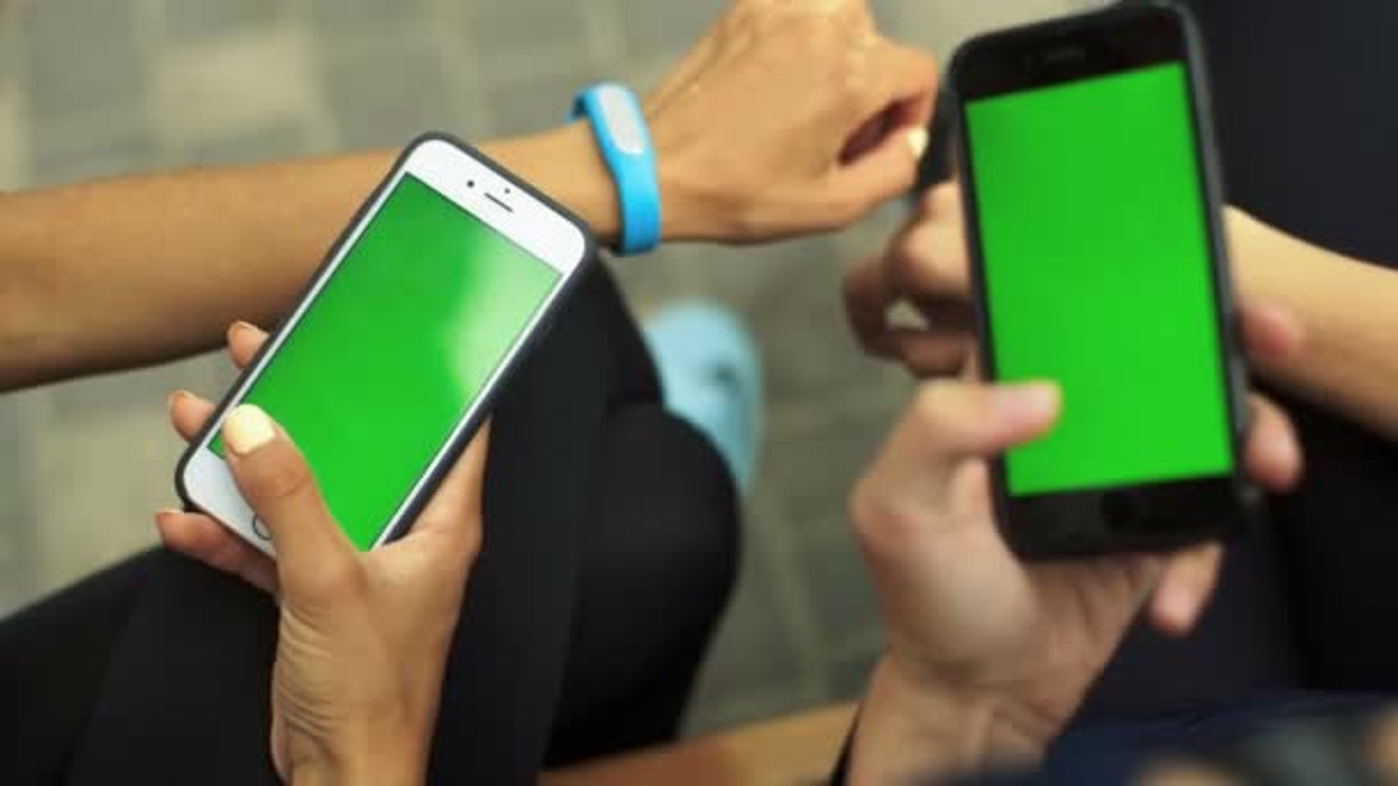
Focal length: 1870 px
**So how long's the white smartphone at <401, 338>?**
5.1 in

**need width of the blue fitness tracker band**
0.6 in

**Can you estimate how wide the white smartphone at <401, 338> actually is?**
2.4 in

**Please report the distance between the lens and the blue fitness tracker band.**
22.9 in

